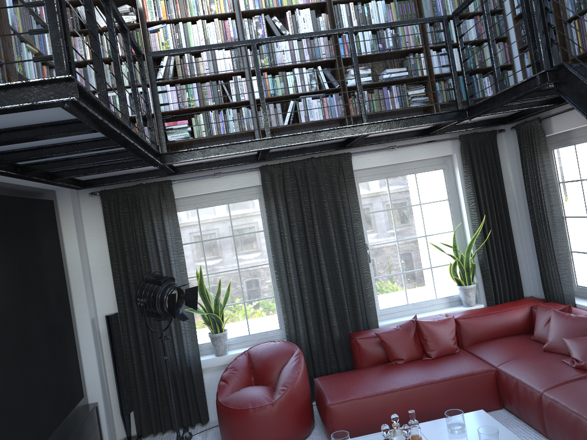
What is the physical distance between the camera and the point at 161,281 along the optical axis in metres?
4.16

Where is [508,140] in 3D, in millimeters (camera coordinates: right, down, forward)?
(2289, -629, 5417)

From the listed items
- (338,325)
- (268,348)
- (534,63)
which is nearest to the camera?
(534,63)

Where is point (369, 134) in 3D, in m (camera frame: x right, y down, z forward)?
(0.64, -0.55, 4.31)

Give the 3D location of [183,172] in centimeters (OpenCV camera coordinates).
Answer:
(-107, -27, 494)

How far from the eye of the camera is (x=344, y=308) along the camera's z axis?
501 centimetres

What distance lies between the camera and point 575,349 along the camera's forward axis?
385 cm

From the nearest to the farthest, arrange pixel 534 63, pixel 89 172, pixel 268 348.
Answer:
pixel 534 63
pixel 89 172
pixel 268 348

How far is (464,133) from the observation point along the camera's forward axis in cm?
536

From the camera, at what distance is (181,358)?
15.8ft

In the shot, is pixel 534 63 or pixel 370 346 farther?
pixel 370 346

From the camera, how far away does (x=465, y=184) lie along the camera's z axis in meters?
5.35

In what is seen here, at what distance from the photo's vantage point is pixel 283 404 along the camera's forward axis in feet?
13.4

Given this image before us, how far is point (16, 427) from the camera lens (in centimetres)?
321

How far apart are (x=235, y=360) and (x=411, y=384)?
5.29 ft

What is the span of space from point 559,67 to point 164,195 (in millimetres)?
3472

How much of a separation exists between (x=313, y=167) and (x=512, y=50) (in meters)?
2.35

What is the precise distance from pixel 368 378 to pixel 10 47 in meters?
3.63

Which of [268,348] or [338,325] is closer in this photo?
[268,348]

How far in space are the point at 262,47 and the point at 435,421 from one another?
11.7 feet

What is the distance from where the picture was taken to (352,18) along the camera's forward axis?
5.01 m

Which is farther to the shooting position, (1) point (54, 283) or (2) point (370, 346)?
(2) point (370, 346)

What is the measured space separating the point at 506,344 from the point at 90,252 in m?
3.96
